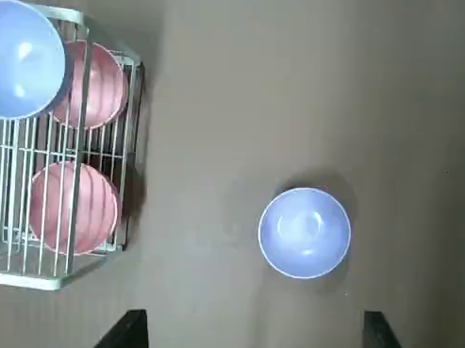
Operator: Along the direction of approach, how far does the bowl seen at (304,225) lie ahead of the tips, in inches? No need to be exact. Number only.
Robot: 17
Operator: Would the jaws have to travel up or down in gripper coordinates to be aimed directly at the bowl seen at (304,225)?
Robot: down
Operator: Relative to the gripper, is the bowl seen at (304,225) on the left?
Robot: no
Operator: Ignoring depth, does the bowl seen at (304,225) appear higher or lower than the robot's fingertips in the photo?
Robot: higher
